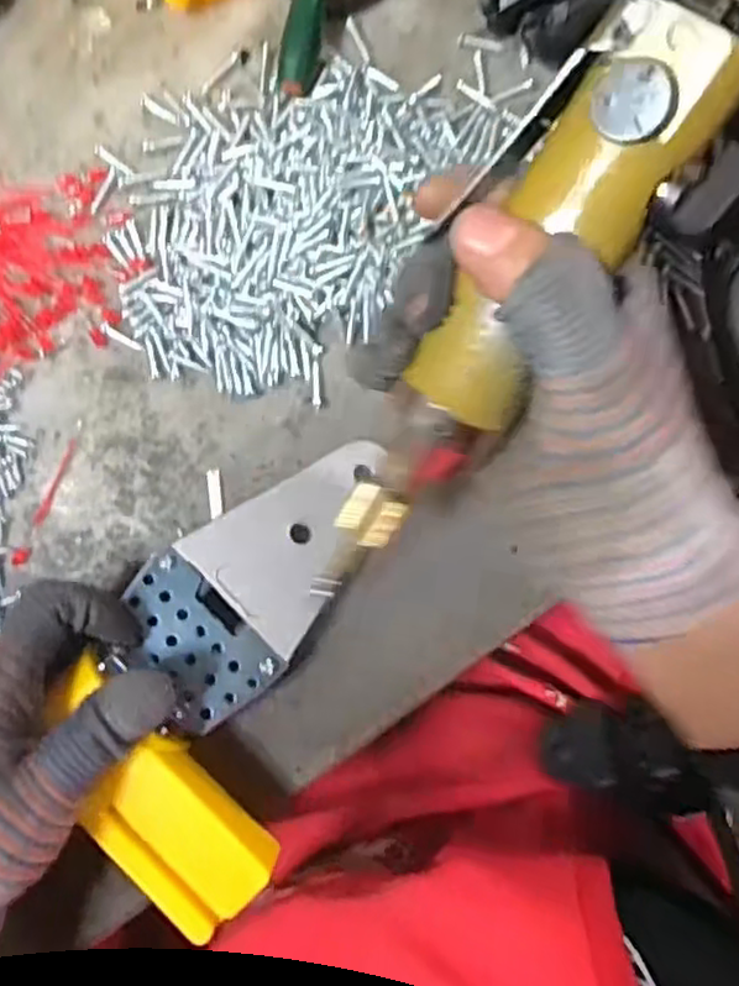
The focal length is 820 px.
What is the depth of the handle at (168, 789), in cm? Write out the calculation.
Edge pixels: (51, 690), (250, 902)
Real span ≈ 11.3 cm
Span in pixels = √((250 − 51)² + (902 − 690)²) = 291 px
Depth = focal length × real span ÷ span in pixels = 820 × 11.3 ÷ 291 = 31.8 cm
